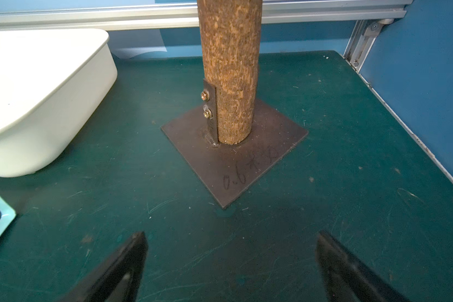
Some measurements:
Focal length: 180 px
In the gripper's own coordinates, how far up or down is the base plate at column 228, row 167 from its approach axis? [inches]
You'd move 1.4 in down.
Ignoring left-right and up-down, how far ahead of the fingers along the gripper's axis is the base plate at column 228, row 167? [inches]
Roughly 4.8 in ahead of the tips.
